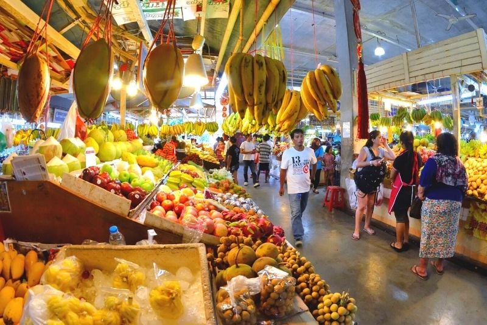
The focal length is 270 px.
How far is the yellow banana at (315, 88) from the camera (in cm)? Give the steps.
Opposite edges: (309, 71), (323, 105)
True size: about 23.6 cm
Size in the image = sqrt((323 - 309)^2 + (105 - 71)^2) = 37 px
Distance = focal length * true size / size in the image = 270 * 23.6 / 37 = 172.2 cm
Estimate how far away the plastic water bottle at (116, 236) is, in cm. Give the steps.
Opposite edges: (115, 225), (115, 245)
True size: about 12.9 cm
Size in the image = 245 - 225 = 20 px
Distance = focal length * true size / size in the image = 270 * 12.9 / 20 = 174.2 cm
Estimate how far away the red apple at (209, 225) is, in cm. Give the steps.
Opposite edges: (209, 218), (210, 234)
True size: about 12.9 cm
Size in the image = sqrt((210 - 209)^2 + (234 - 218)^2) = 16 px
Distance = focal length * true size / size in the image = 270 * 12.9 / 16 = 217.7 cm
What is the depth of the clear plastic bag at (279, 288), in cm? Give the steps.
Opposite edges: (274, 266), (274, 318)
True size: about 27.5 cm
Size in the image = 318 - 266 = 52 px
Distance = focal length * true size / size in the image = 270 * 27.5 / 52 = 142.8 cm
